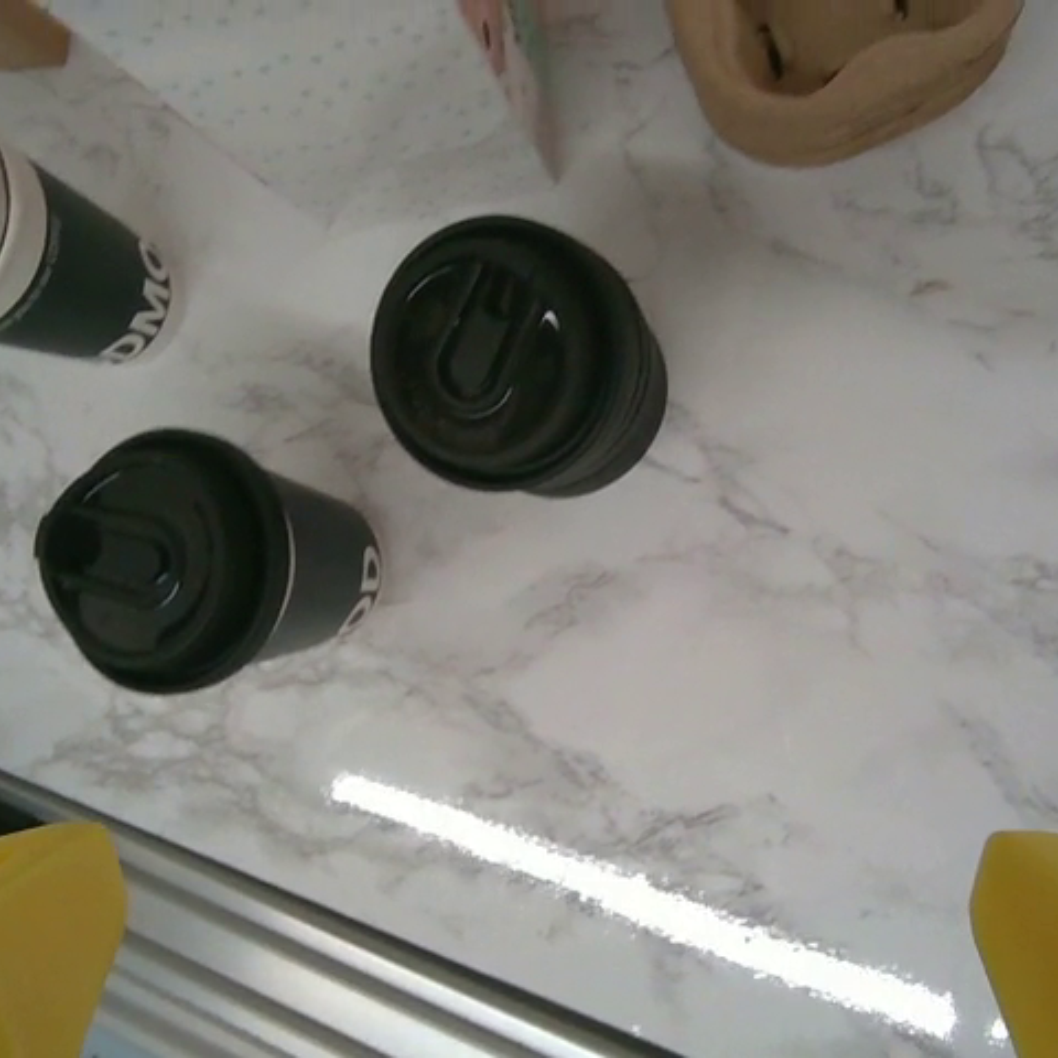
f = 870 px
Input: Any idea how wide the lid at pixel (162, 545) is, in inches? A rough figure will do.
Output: 3
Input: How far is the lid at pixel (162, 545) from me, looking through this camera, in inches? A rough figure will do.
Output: 11
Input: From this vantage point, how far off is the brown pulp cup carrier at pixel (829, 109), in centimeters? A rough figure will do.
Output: 27
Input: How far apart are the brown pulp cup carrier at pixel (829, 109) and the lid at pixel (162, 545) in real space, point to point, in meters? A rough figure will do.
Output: 0.25
